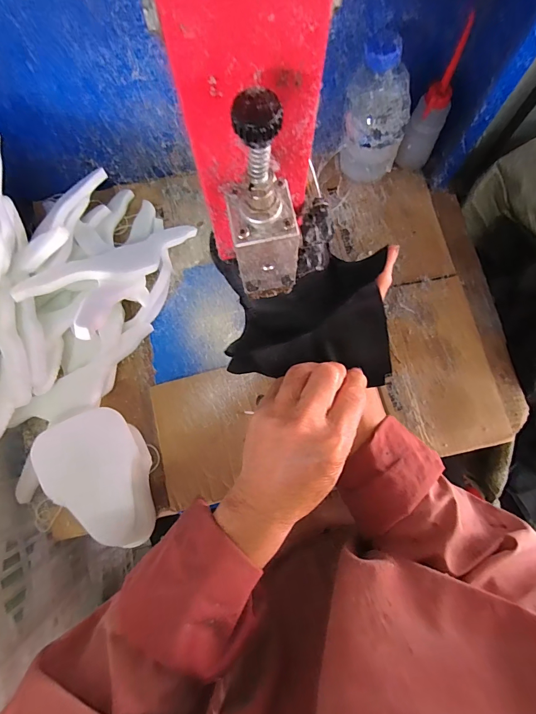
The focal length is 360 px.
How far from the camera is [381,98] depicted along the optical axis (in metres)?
0.43

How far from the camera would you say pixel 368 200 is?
1.811 feet

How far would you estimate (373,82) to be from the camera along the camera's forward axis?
0.43 meters

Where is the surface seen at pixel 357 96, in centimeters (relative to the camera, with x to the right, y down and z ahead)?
(11.0, -32.0, 44.3)

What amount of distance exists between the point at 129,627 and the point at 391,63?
597 mm

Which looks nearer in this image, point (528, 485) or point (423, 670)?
point (423, 670)

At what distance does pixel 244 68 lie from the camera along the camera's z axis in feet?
0.44

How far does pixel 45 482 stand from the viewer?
0.39 m

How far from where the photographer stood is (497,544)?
308 mm

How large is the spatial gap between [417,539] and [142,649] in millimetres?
234

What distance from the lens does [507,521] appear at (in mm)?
348

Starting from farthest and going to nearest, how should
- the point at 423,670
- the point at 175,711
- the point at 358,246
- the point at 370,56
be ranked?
the point at 358,246, the point at 370,56, the point at 175,711, the point at 423,670

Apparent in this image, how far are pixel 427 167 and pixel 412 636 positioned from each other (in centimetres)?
59.4

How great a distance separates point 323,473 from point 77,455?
11.43 inches

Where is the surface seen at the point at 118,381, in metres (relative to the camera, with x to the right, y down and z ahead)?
(-0.199, 0.033, 0.483)

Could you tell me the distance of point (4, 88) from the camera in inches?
15.79

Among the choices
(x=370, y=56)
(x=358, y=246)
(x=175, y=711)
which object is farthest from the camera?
(x=358, y=246)

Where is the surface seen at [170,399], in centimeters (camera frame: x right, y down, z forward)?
(-12.7, 5.5, 46.8)

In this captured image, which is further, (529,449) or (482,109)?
(529,449)

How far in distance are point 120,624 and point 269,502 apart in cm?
13.9

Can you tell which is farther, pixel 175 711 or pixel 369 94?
pixel 369 94

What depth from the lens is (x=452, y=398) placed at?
0.48m

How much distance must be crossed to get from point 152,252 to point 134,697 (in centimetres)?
45.6
